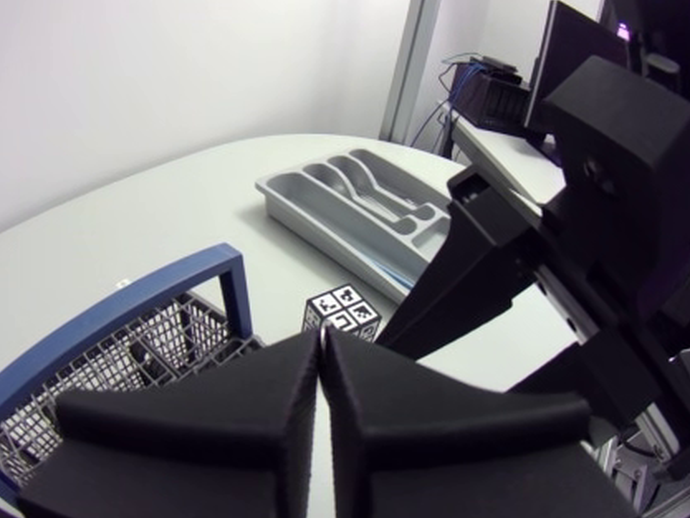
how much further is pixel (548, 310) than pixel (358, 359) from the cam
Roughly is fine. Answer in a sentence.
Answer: With pixel (358, 359) set to zero depth, pixel (548, 310) sits at 0.48 meters.
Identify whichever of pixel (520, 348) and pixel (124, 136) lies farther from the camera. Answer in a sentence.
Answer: Comparing pixel (124, 136) and pixel (520, 348), the more distant object is pixel (124, 136).
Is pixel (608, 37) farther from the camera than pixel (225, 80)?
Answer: yes
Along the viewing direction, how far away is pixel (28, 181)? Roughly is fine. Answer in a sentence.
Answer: Seen from the camera, pixel (28, 181) lies at a depth of 0.46 meters.
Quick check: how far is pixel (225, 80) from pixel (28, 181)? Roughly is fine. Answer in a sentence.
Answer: Between pixel (225, 80) and pixel (28, 181), the distance is 0.46 meters.
